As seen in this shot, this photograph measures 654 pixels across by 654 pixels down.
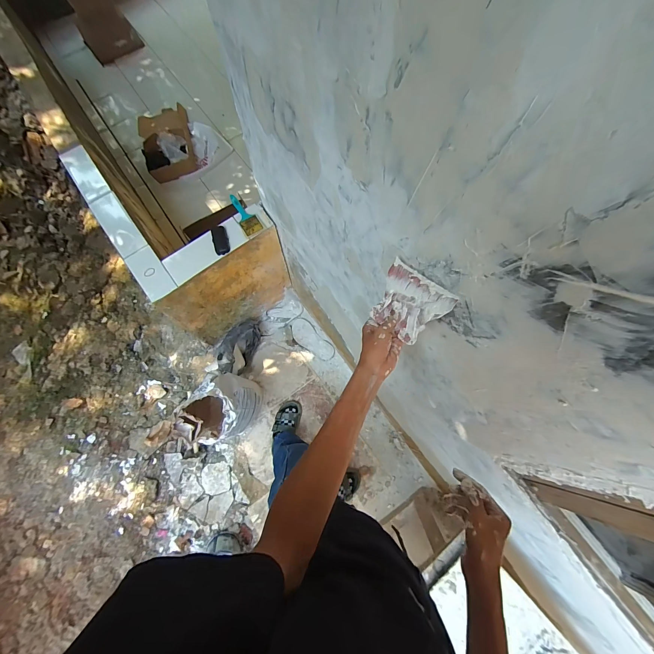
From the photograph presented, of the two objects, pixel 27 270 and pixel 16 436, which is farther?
pixel 27 270

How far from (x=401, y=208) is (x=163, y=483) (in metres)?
1.748

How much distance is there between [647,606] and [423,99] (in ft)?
2.926

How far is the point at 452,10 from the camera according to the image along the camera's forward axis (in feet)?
0.786

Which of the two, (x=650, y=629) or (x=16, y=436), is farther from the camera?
(x=16, y=436)

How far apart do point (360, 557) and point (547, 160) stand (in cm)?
51.4

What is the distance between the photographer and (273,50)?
1.587ft

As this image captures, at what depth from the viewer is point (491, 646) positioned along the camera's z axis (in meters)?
0.353

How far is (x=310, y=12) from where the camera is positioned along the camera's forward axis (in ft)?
1.215

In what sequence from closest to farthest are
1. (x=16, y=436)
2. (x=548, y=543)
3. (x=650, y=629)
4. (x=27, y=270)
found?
(x=650, y=629)
(x=548, y=543)
(x=16, y=436)
(x=27, y=270)

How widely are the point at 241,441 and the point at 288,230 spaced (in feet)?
3.353

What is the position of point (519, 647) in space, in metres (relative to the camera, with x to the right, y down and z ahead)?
(0.502, 0.836, 0.769)

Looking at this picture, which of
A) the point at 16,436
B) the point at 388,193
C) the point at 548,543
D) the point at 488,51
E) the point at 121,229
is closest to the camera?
the point at 488,51

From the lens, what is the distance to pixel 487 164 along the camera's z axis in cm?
28.8

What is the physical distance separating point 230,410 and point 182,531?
930 millimetres

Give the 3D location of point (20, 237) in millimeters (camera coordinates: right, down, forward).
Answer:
(-2092, -610, 2014)

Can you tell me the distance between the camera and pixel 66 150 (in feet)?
4.014

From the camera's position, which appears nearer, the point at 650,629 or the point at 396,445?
the point at 650,629

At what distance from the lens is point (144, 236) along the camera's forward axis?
109.4 cm

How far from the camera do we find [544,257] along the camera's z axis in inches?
11.58

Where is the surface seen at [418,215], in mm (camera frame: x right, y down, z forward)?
(129, -157, 416)

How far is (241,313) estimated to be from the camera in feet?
4.806

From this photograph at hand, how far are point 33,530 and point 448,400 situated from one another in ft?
7.240
